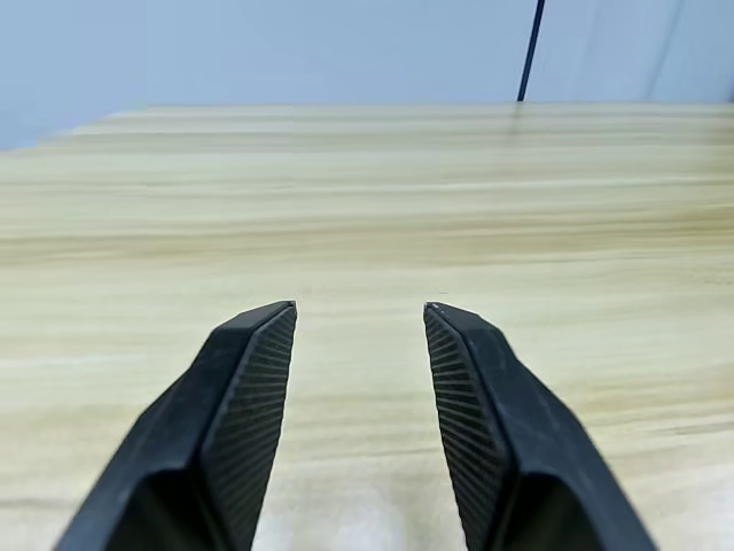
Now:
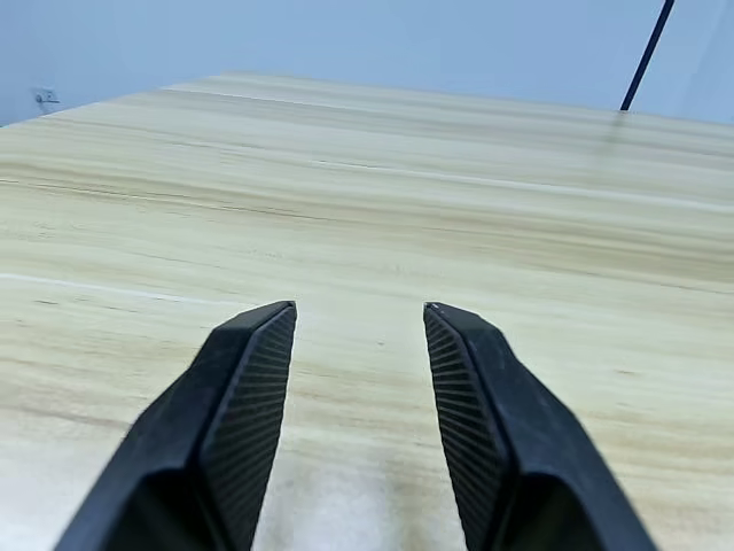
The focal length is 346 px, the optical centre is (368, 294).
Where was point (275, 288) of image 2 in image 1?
[176, 331]
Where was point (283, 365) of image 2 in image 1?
on the gripper
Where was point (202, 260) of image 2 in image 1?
[96, 314]
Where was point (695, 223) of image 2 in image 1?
[577, 199]
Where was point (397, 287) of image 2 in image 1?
[302, 307]
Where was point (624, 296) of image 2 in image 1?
[511, 279]
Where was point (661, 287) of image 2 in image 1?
[543, 264]
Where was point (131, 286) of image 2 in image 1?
[19, 356]
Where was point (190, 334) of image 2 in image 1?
[83, 396]
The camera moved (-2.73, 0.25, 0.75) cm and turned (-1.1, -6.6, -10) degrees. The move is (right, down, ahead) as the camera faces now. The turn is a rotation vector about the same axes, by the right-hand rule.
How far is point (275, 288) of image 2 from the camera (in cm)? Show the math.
In image 1: (176, 331)
Lens distortion: small
With the camera's turn undone = (176, 331) rotated by (1.1, 6.6, 10) degrees = (223, 294)
Parallax in x = 223 - 275 = -52 px
Pixels from centre = 223 - 368 = -145 px
Depth = (focal length * move right - pixels from centre * move ahead) / parallax = (346 * (-2.73) - (-145) * 0.75) / (-52) = (-944.58 - (-108.75)) / (-52) = -835.83 / (-52) = 16.1 cm
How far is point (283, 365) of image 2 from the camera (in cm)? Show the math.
In image 1: it moves with the camera, so can't triangulate
Estimated depth ~ 9.3 cm
